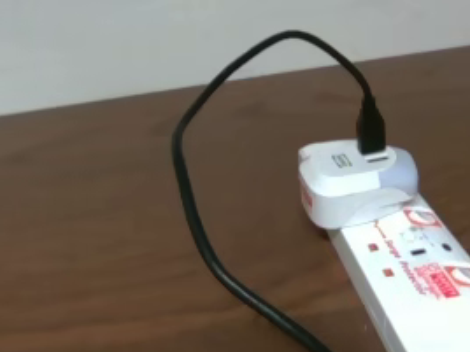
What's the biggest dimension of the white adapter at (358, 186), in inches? 2.8 in
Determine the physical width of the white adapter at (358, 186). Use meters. 0.049 m
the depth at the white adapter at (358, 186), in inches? 13.3 in
